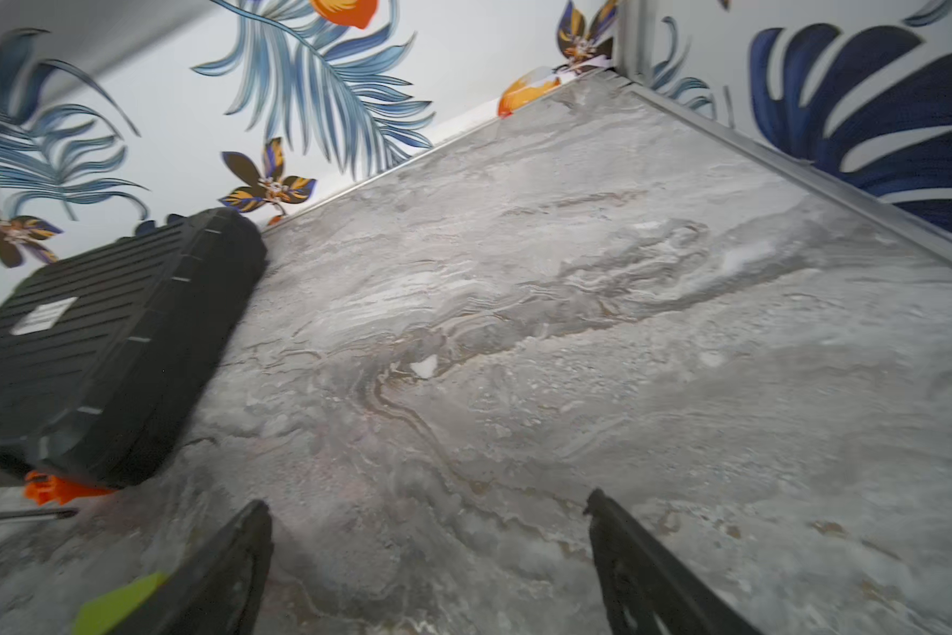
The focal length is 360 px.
(1) can u tell if the orange latch at (53, 488) is left or right of gripper
Format: JSON
Solution: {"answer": "left"}
(2) How far away along the pointing direction is the orange latch at (53, 488) from the gripper fingertips (inches)? Format: JSON
Solution: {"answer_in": 4.8}
(3) Quick sanity check: is the black case at (101, 346) closer than 30 inches to the end effector tips? Format: JSON
Solution: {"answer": true}
